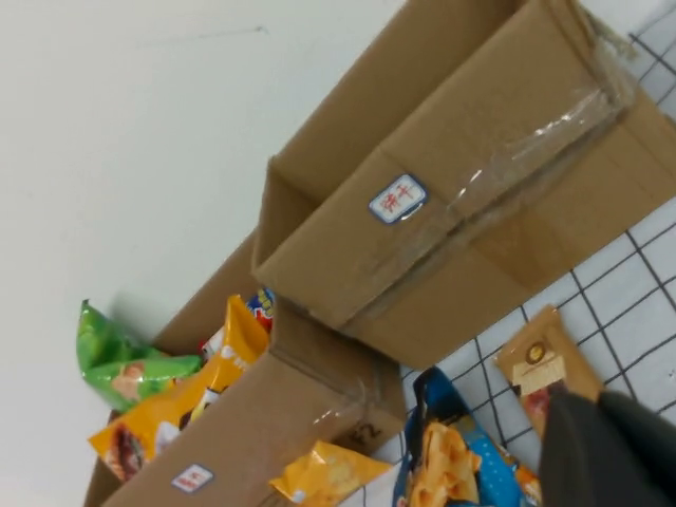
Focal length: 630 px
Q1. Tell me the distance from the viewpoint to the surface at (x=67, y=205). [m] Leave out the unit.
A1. 0.652

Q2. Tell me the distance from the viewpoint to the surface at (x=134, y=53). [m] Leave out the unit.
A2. 0.555

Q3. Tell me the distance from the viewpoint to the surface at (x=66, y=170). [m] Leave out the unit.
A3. 0.626

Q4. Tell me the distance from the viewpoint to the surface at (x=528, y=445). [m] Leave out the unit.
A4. 0.405

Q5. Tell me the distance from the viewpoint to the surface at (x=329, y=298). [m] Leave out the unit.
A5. 0.458

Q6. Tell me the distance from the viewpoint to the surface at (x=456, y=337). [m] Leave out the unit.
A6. 0.493

